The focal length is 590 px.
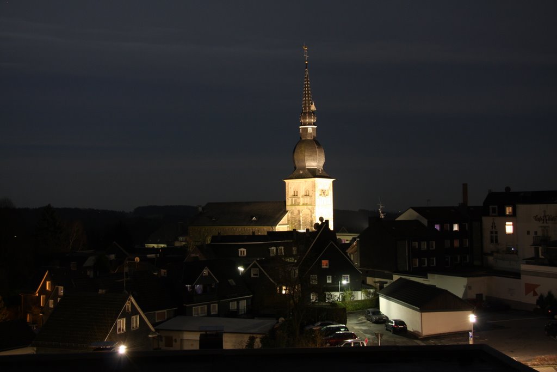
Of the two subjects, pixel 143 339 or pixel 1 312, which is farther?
pixel 1 312

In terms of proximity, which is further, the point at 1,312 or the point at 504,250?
the point at 504,250

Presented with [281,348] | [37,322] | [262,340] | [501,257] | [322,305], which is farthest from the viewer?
[501,257]

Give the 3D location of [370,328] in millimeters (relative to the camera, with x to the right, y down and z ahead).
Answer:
(6836, 10589, 43750)

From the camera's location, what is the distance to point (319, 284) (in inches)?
2079

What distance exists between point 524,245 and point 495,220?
5398 mm

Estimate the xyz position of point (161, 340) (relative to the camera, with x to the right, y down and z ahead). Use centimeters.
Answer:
(-790, 1046, 3972)

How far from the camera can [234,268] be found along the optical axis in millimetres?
54156

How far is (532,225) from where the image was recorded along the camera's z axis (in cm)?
6869

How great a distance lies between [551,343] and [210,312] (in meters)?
25.5

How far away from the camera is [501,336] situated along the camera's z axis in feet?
128

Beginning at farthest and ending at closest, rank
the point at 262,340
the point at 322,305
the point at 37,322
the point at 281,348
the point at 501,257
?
1. the point at 501,257
2. the point at 37,322
3. the point at 322,305
4. the point at 262,340
5. the point at 281,348

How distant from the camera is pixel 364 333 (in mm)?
41469

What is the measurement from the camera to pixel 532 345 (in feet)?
118

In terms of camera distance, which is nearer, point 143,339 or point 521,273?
point 143,339

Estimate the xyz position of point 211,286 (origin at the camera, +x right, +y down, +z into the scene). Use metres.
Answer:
(-5.63, 8.46, 49.56)

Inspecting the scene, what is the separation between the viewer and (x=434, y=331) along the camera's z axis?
40.6m

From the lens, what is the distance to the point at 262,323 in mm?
40031

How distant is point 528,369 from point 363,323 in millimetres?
37798

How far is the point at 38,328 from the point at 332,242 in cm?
2789

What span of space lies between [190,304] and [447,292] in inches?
774

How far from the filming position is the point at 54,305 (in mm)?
53625

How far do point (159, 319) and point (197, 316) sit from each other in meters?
2.86
